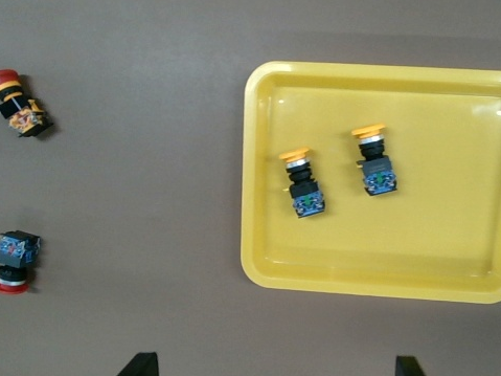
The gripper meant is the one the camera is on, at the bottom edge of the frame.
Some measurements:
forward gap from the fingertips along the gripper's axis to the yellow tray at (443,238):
33 cm
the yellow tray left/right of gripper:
Right
